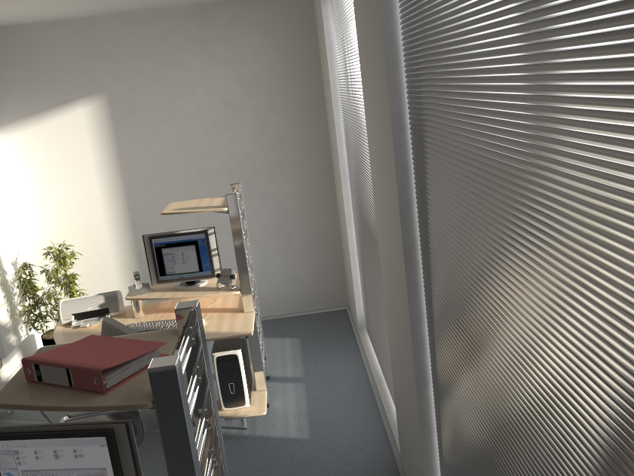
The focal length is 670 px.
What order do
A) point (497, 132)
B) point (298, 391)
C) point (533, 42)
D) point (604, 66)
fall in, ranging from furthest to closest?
point (298, 391), point (497, 132), point (533, 42), point (604, 66)

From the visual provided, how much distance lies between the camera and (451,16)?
184 centimetres

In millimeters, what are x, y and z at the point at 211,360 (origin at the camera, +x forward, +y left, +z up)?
(5769, 908, -1052)

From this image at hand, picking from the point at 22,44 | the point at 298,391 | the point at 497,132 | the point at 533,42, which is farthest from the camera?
the point at 22,44

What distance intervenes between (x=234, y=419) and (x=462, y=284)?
2.79 m

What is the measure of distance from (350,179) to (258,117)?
126cm

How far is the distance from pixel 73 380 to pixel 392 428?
107 inches

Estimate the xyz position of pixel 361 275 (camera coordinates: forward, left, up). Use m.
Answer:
(5.56, -0.37, -0.31)

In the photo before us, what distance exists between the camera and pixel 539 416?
1.56 meters

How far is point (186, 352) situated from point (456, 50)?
1.20 metres

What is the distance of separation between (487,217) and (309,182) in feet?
15.2

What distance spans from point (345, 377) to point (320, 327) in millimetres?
1131

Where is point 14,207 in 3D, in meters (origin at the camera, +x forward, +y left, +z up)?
(6.22, 2.79, 0.29)

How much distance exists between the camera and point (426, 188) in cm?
250

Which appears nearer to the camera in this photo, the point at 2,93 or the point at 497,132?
the point at 497,132

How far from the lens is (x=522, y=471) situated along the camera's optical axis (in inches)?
68.4

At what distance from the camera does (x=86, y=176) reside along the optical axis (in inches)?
244

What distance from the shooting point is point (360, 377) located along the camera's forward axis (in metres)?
5.07

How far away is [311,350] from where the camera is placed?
5.70 meters

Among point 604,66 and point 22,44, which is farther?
point 22,44

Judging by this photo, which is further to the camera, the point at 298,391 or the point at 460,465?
the point at 298,391

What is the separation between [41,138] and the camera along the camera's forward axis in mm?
6095

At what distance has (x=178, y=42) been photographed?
598 centimetres
